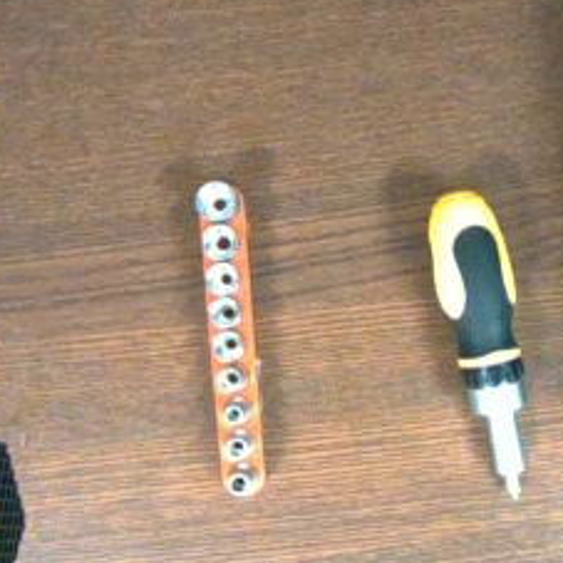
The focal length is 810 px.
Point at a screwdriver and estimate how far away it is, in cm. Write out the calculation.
Position in the image: (477, 291)
Endpoints: (459, 191), (509, 492)
Apparent size = √((509 − 459)² + (492 − 191)²) = 305 px
Real size ≈ 12.0 cm
Distance from the camera = focal length × real size ÷ apparent size = 810 × 12.0 ÷ 305 = 31.9 cm
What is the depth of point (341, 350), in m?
0.33
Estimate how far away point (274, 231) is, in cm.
33.2
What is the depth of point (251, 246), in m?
0.33
